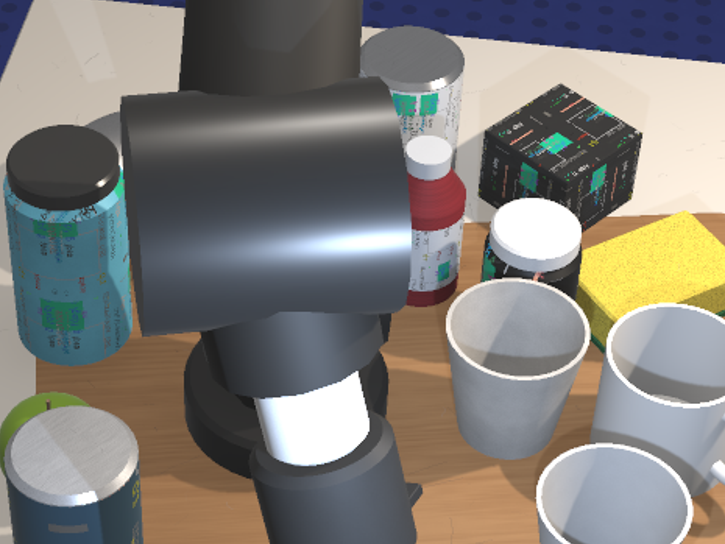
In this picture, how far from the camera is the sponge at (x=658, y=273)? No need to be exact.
Roughly 1.4 metres.
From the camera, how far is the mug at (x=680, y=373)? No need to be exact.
Around 1.3 metres.
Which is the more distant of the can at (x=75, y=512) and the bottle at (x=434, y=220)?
That's the bottle.
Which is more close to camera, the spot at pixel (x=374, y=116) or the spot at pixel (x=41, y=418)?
It looks like the spot at pixel (x=374, y=116) is nearer.
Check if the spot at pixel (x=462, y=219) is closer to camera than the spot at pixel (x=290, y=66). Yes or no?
no
